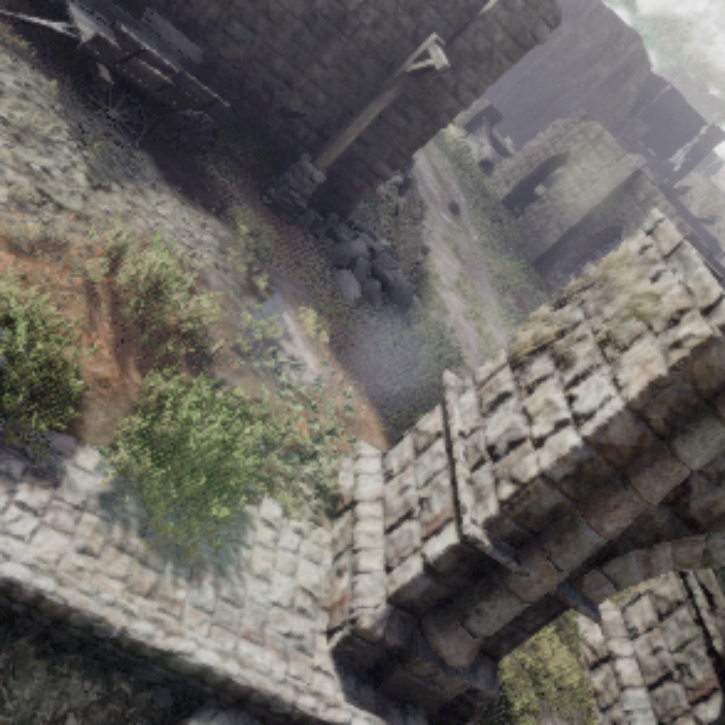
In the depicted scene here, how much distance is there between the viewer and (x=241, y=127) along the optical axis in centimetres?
1685

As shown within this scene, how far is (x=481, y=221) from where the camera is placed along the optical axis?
99.5ft

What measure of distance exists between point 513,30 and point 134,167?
8.19m

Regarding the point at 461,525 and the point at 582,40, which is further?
the point at 582,40

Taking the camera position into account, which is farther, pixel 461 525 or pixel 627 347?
pixel 461 525

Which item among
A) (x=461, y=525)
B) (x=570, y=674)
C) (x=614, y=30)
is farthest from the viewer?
(x=614, y=30)

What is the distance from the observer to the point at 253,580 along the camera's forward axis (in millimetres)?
9840

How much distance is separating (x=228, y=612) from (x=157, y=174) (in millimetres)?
7392

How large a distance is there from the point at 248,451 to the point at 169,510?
1743 millimetres

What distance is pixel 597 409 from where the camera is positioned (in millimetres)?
8553

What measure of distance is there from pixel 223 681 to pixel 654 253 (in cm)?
658

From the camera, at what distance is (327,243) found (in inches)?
680

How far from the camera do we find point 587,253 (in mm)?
29982

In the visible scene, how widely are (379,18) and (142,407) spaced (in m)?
10.00

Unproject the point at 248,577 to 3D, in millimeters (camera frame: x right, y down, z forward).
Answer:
(-1176, 2372, 9821)

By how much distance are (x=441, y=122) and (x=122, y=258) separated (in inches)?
336

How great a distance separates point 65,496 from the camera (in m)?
8.86

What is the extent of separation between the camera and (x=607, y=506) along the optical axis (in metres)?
8.76

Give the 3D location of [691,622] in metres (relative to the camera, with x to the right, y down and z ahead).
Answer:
(5.39, 4.17, 12.72)

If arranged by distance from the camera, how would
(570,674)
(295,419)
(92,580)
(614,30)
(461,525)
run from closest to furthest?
(92,580) → (461,525) → (295,419) → (570,674) → (614,30)

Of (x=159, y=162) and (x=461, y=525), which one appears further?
(x=159, y=162)

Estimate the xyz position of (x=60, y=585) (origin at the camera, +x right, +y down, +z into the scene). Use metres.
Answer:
(-2.59, 1.92, 8.08)

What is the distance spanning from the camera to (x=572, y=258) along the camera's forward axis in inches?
1188
